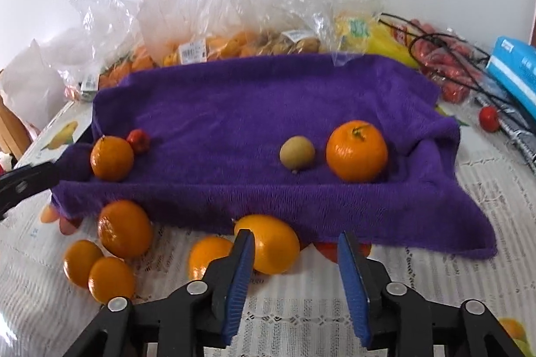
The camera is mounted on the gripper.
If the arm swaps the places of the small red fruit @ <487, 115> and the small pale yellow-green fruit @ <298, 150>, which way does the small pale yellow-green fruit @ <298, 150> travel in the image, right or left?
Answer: right
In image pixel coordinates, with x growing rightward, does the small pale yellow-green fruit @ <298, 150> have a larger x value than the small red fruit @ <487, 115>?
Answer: no
